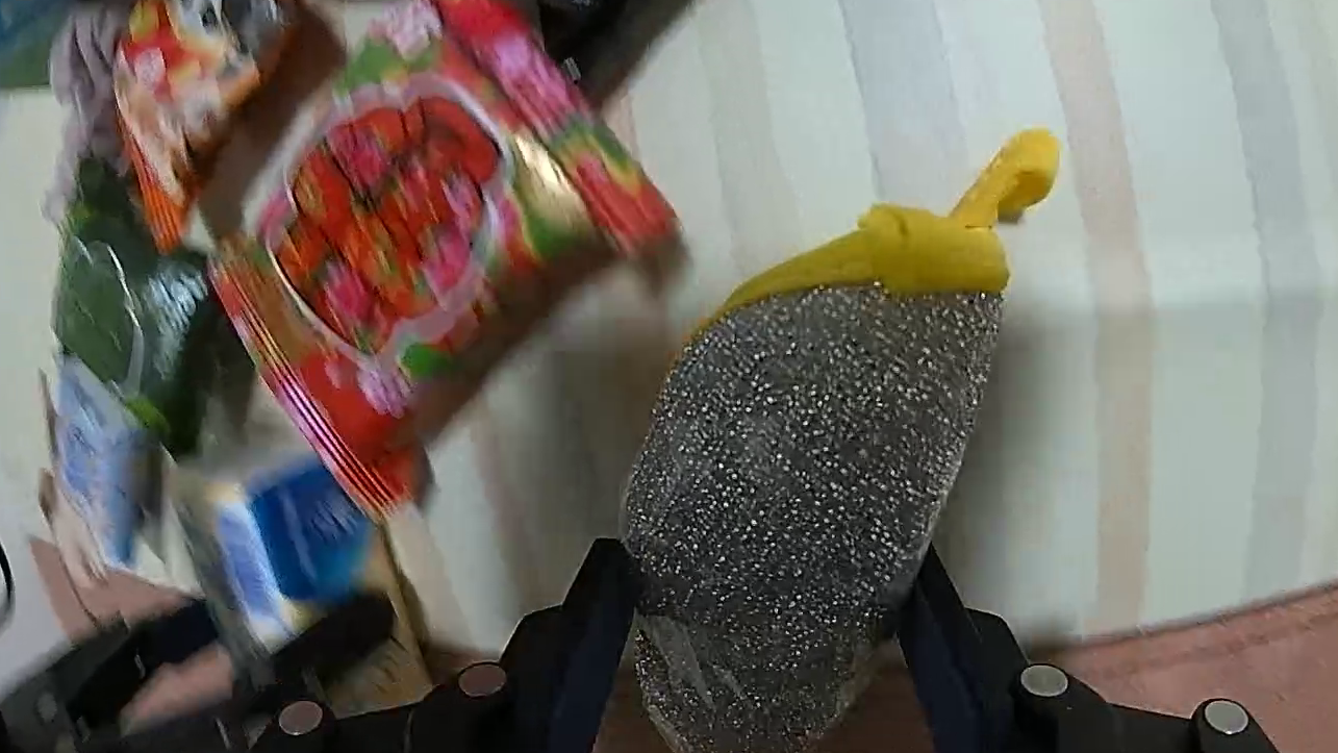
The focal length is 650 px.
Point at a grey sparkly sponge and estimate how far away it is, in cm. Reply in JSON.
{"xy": [807, 498], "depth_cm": 9.3}
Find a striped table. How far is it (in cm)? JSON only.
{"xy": [1233, 153], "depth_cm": 9.3}
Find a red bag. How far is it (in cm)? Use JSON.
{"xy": [421, 235], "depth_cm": 11.7}
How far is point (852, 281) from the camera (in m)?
0.092
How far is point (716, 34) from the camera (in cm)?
10.8
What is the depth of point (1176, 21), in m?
0.090
